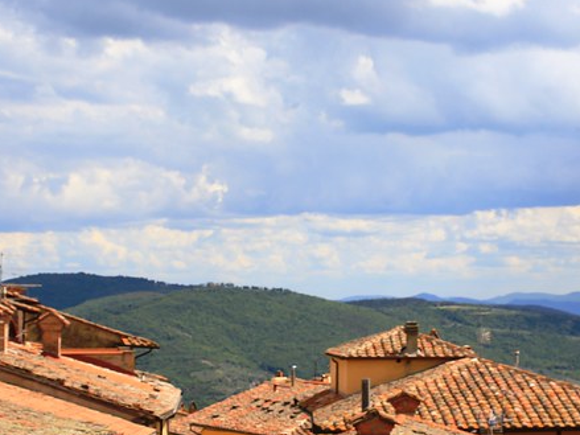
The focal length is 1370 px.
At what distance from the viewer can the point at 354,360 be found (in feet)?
138

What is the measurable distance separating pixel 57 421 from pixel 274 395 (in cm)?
2609

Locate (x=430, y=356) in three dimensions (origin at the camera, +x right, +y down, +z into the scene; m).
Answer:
(4.31, 4.27, 41.89)

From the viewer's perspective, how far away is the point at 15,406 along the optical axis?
3268 cm

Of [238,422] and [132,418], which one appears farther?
[238,422]

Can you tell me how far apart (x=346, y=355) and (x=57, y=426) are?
504 inches

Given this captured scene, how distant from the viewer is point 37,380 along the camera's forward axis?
3860 centimetres

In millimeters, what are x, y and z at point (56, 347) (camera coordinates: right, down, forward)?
(-8286, 4597, 48460)

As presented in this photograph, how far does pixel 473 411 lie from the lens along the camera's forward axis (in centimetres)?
3406

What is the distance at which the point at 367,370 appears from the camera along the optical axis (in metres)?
42.2

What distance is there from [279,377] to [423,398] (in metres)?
29.8

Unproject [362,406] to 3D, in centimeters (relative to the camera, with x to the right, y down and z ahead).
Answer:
(166, 433, 3117)

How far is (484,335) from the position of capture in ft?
152

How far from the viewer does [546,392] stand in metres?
35.3

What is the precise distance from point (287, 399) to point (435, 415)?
72.2ft

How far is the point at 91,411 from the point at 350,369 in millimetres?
8455

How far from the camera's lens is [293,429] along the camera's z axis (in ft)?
137

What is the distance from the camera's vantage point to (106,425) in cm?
3642

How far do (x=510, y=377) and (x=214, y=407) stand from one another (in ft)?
81.8
